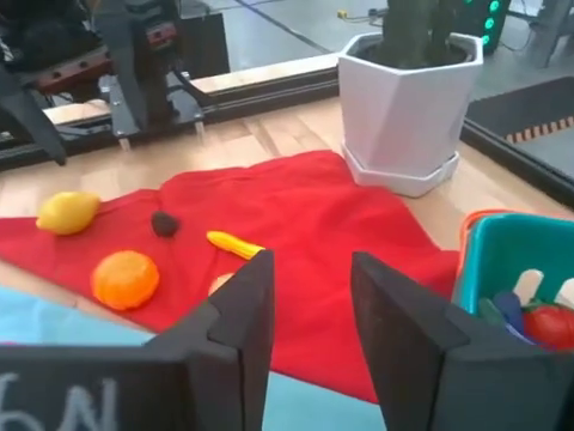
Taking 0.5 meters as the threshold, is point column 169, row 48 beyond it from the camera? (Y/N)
N
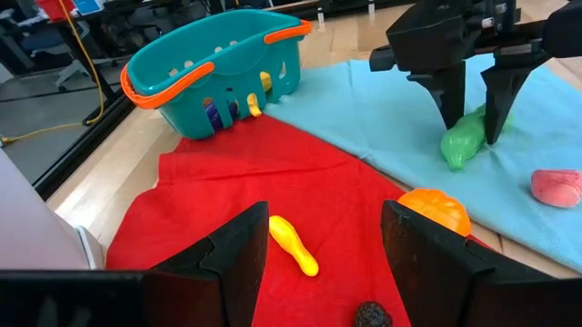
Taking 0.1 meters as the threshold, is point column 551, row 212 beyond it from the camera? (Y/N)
Y
